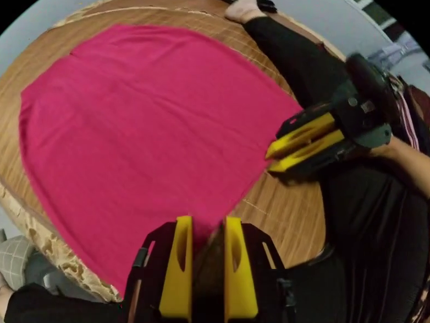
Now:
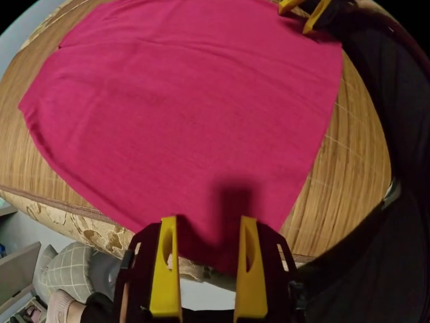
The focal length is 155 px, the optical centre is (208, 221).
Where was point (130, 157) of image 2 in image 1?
[76, 182]
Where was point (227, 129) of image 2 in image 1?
[152, 180]
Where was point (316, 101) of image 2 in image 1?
[245, 166]
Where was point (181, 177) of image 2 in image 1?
[106, 210]
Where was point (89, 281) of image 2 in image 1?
[24, 274]
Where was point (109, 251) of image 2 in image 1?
[44, 253]
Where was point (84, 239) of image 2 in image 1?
[28, 235]
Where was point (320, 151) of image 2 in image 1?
[233, 212]
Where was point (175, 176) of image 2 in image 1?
[102, 207]
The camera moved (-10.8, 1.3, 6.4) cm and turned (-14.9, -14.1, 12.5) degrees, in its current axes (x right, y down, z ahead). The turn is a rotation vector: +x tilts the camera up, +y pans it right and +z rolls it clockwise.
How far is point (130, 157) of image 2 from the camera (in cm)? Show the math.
In image 1: (76, 182)
Lens distortion: too large to triangulate
Estimated depth ~ 26.7 cm
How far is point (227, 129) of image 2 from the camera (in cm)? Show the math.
In image 1: (152, 180)
Lens distortion: too large to triangulate
Estimated depth ~ 25.6 cm
